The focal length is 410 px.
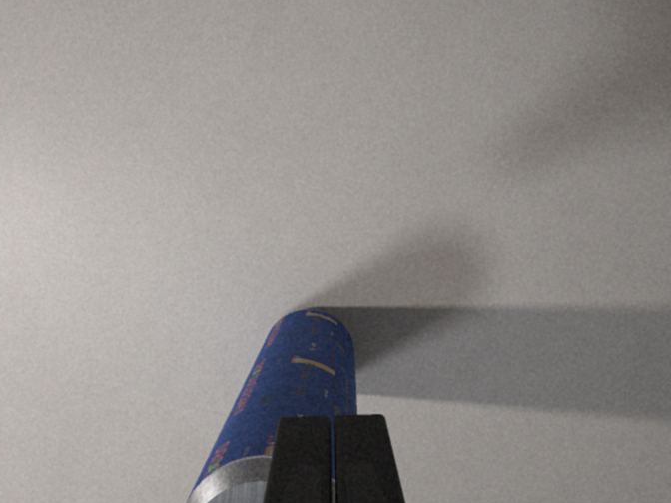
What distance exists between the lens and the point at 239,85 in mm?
219

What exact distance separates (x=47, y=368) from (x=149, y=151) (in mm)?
150

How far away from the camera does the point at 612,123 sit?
0.218 meters

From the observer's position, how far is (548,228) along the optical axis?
0.229 meters

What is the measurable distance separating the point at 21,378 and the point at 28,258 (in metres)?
0.078

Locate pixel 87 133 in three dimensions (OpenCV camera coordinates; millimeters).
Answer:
(-137, -65, 226)

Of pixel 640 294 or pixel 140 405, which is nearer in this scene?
pixel 640 294

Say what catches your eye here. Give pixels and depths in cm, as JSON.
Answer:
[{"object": "can", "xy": [274, 390], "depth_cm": 14.9}]

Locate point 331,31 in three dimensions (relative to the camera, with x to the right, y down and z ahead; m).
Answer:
(-0.002, -0.115, 0.213)

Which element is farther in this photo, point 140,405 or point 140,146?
point 140,405

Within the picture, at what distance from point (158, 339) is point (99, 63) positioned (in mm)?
158

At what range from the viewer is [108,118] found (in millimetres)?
224

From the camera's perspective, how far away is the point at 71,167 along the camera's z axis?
23.0cm

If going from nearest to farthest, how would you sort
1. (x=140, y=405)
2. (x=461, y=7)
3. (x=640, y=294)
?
1. (x=461, y=7)
2. (x=640, y=294)
3. (x=140, y=405)

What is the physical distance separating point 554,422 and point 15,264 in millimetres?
336

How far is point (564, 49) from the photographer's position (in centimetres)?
21.2

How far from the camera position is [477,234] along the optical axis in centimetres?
23.1

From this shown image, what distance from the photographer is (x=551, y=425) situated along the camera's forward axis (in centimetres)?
25.1
